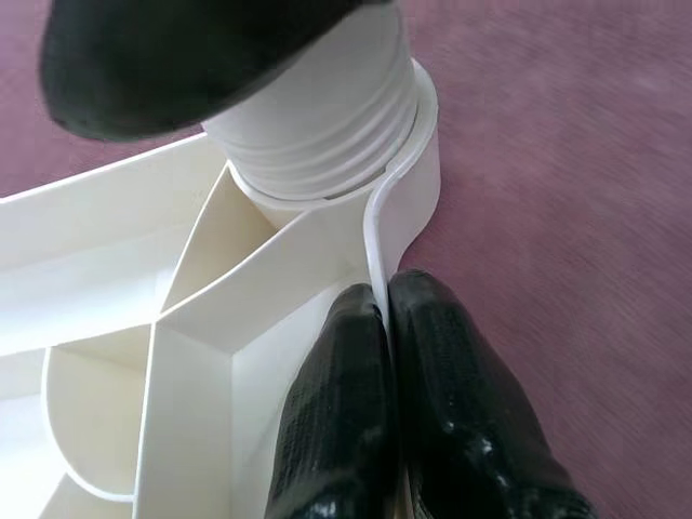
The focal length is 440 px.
The surface at <30, 58> is less than 14 cm from camera, true? True or false? -> False.
Estimate the camera's range to the surface at <604, 222>. Reply in plain English. -> The image puts the surface at <604, 222> at a depth of 12.8 cm.
Give me the direct distance from the surface at <536, 356> to the surface at <184, 346>. Reply in plain English. -> The distance of the surface at <536, 356> from the surface at <184, 346> is about 10.2 cm.
what is distance of the surface at <536, 356> to the camera
Reply in plain English. -> Looking through the camera, the surface at <536, 356> is about 11.7 cm away.
Tell me how far into the scene the surface at <76, 57> sits, measured from the camera. Reply in plain English. -> Seen from the camera, the surface at <76, 57> lies at a depth of 6.7 cm.
How far away does the surface at <184, 346> sit from the point where this was shot? Reply in plain English. -> The distance from the camera to the surface at <184, 346> is 13.5 cm.
